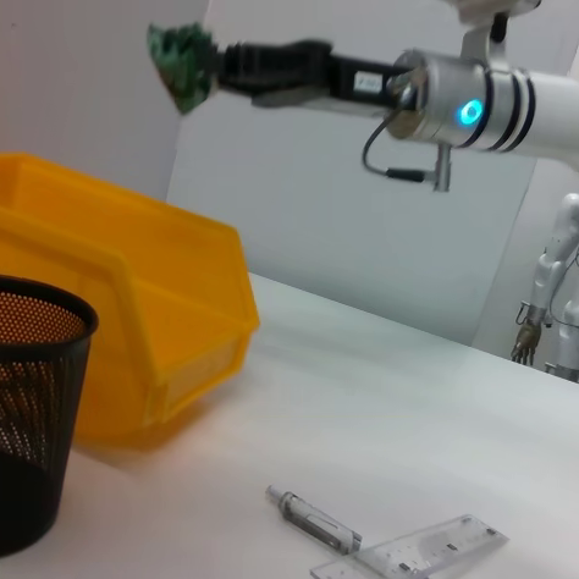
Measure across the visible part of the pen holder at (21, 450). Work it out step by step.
Actual size ≈ 12.7 cm
Endpoints: (21, 279), (21, 550)
Size in pixels = 550 - 279 = 271 px
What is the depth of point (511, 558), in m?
0.444
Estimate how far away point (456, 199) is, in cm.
83.1
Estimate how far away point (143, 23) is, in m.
0.730
